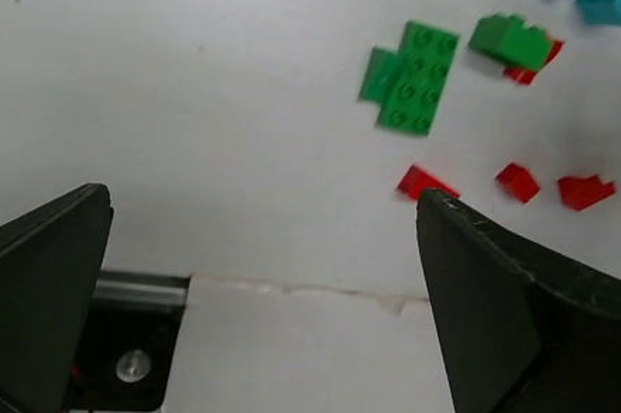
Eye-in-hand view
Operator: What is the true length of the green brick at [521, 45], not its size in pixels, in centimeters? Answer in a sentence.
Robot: From one end to the other, the green brick at [521, 45] is roughly 4.3 cm.
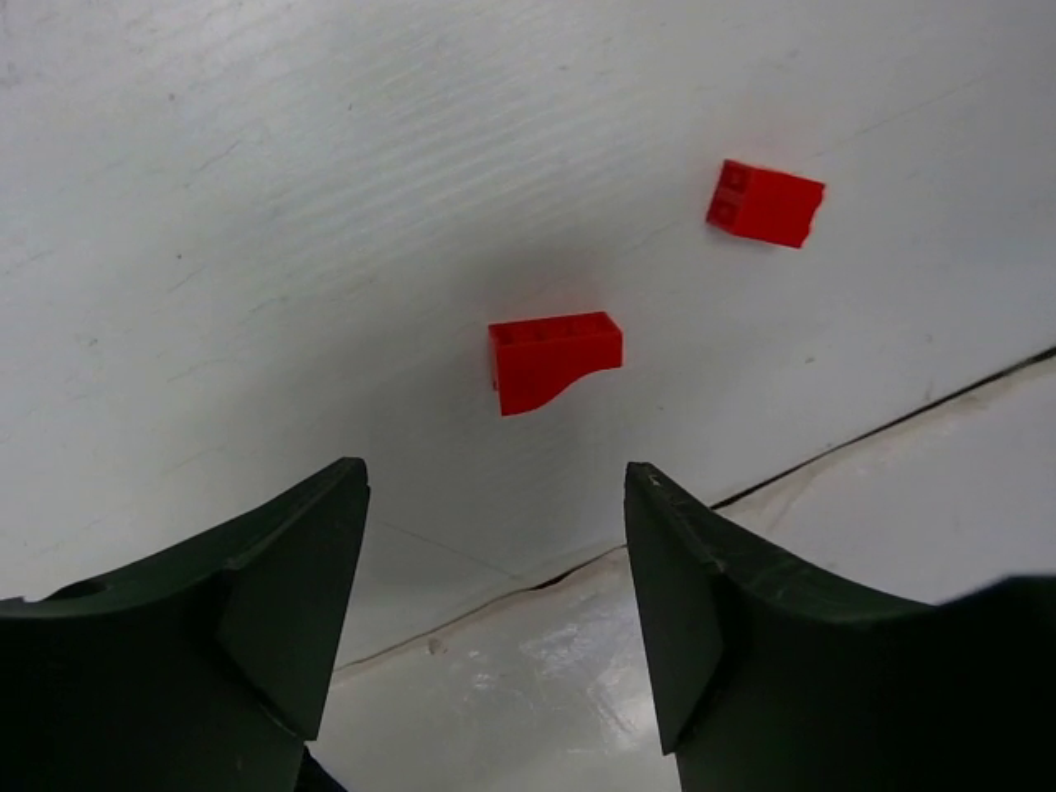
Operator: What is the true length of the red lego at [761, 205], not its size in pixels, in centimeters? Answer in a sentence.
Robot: From one end to the other, the red lego at [761, 205] is roughly 2.4 cm.
